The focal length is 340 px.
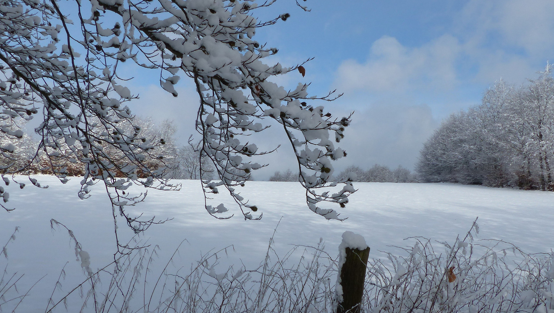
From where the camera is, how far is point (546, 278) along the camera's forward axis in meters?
2.52

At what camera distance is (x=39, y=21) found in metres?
3.23

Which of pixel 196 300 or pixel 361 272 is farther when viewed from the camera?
pixel 196 300

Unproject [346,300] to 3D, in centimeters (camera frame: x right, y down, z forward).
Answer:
(44, 92, 217)

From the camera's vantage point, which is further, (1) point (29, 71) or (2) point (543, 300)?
(1) point (29, 71)

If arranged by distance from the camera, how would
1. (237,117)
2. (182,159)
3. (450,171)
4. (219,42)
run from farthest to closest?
(182,159)
(450,171)
(237,117)
(219,42)

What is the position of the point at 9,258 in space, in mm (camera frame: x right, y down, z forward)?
(-3559, 1359, 4703)

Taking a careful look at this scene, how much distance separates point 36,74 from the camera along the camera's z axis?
3.20 m

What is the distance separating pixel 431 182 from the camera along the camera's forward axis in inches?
1112

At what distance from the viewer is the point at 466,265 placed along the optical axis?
9.17ft

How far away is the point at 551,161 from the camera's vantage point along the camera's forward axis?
63.1 ft

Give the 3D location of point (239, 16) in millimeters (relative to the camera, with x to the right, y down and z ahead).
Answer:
(-202, -754, 1867)

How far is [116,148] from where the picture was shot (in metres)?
3.02

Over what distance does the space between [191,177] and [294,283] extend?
30509mm

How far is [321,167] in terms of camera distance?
1.86m

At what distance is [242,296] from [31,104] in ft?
9.33

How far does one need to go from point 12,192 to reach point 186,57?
33.4 feet

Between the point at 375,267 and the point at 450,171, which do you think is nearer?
the point at 375,267

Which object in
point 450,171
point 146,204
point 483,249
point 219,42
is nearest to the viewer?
point 219,42

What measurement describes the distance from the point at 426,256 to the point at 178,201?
7756 mm

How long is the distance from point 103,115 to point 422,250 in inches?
119

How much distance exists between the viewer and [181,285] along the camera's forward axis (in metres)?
2.66

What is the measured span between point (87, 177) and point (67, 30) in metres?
1.25
